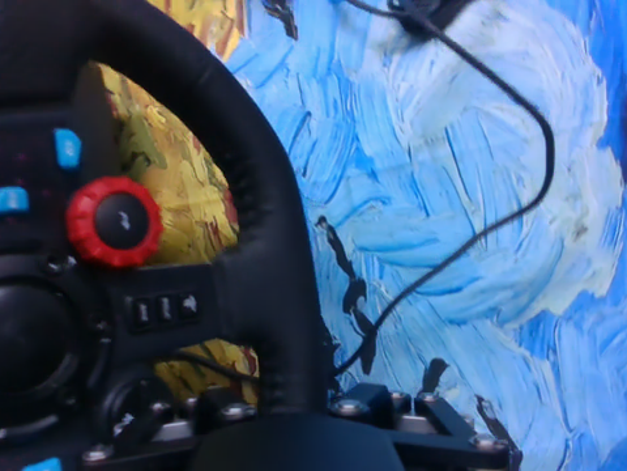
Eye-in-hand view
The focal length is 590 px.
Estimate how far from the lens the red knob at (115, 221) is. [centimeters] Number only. 22.4
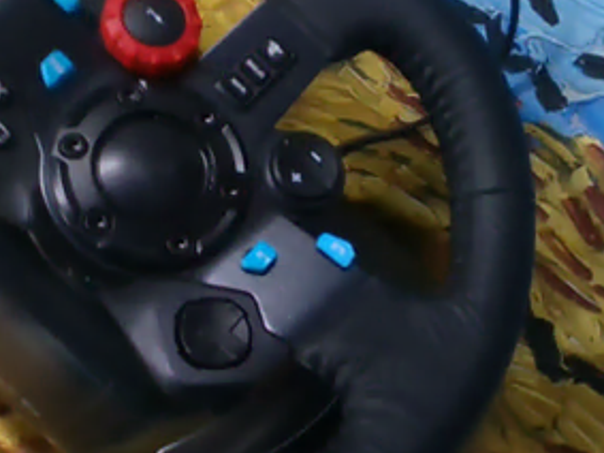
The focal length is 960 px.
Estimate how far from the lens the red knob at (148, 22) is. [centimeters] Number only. 32.7
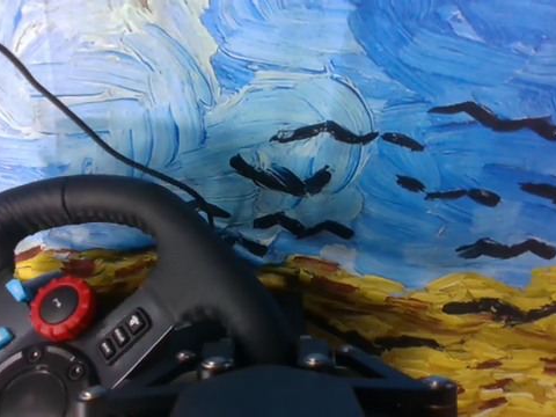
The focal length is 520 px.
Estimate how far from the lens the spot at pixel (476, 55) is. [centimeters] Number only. 31.4
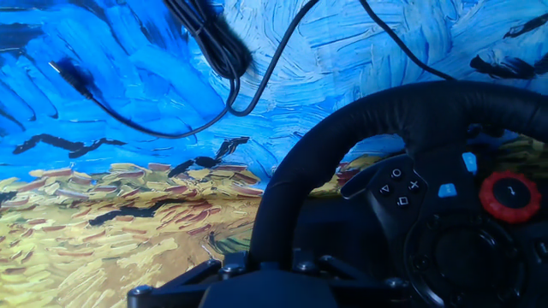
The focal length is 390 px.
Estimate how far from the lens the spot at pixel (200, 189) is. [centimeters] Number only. 40.5
